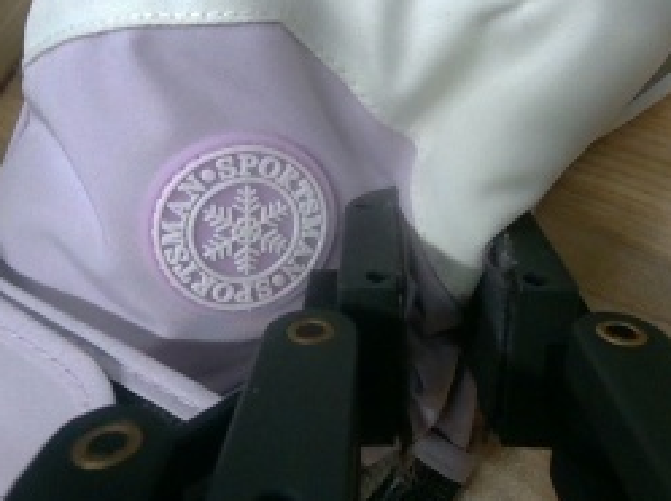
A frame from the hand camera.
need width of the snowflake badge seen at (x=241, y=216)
1.0 inches
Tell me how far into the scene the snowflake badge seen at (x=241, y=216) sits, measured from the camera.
3.5 inches
